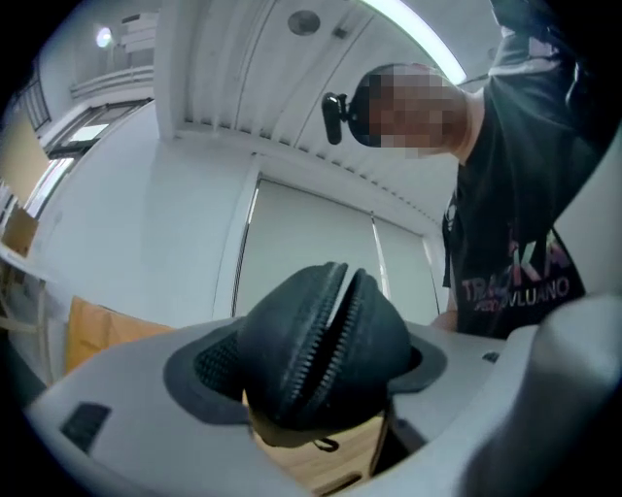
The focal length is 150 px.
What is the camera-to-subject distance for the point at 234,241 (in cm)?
97.1

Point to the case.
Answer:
(320, 350)

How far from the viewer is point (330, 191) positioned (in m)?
1.87

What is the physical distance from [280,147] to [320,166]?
20.58 inches

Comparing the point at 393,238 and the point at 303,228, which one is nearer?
the point at 303,228

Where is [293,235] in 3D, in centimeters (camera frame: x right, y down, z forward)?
(-17.2, -11.5, 140.5)

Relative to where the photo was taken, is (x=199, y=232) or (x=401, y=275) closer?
(x=199, y=232)

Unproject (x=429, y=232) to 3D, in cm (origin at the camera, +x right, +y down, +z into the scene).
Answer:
(252.5, -31.6, 262.7)

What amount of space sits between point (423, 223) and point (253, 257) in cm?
302.9

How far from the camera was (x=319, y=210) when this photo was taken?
5.605 ft

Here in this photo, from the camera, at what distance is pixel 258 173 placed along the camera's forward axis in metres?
1.34

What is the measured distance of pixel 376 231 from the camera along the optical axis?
78.68 inches

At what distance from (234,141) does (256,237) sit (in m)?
1.12

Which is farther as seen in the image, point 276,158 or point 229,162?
point 276,158

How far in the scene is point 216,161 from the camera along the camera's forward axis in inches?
46.28

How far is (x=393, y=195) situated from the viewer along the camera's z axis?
7.074 feet

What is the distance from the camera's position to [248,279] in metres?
1.06

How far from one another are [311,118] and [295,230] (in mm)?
1249
